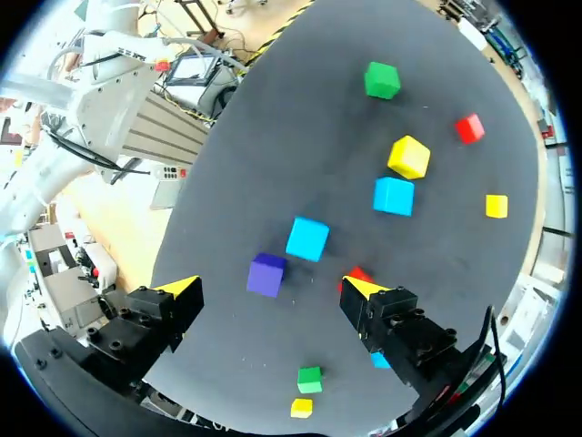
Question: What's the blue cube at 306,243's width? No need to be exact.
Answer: 0.03 m

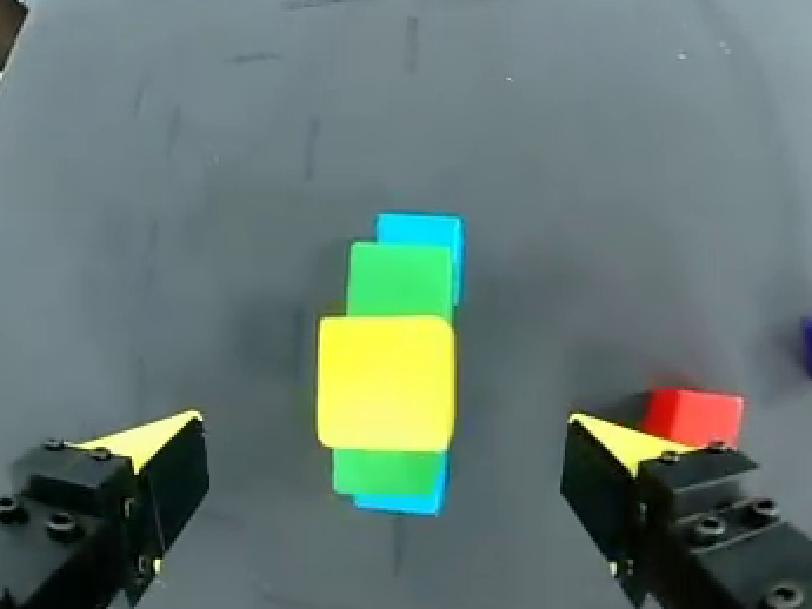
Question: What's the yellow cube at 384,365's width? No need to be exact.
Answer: 0.03 m

